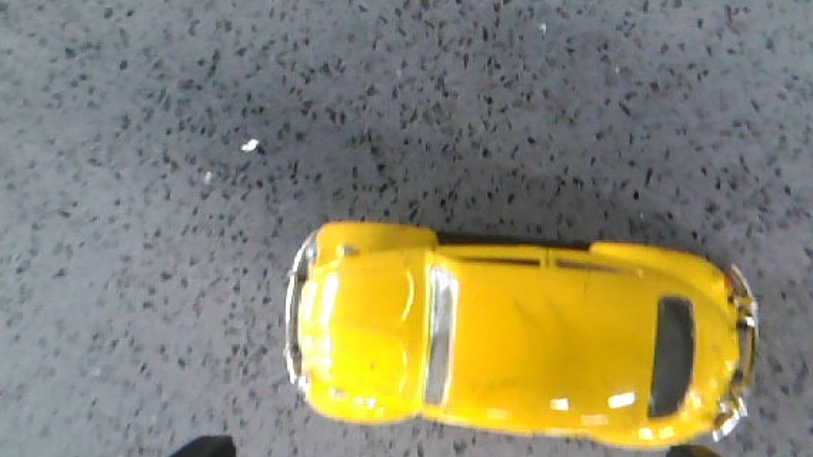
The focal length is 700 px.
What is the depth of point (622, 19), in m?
0.17
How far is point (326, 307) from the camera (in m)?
0.16
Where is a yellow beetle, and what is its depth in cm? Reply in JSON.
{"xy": [620, 344], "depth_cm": 14.6}
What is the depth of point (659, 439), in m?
0.15
